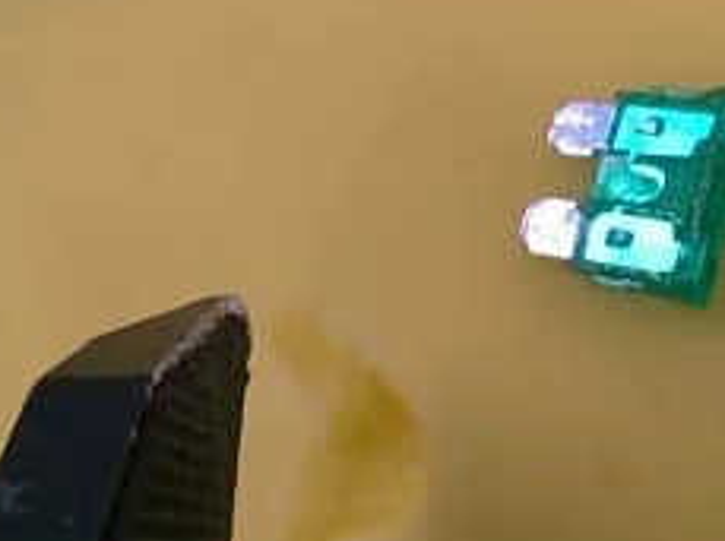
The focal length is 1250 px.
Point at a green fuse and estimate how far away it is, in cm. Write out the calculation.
Position in the image: (650, 226)
Edges: (610, 284), (662, 88)
Span in pixels = sqrt((662 - 610)**2 + (284 - 88)**2) = 203 px
Real span ~ 1.8 cm
Depth = focal length * real span / span in pixels = 1250 * 1.8 / 203 = 11.1 cm
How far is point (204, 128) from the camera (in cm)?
13.8
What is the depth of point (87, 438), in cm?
7.4
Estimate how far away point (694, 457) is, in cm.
10.0
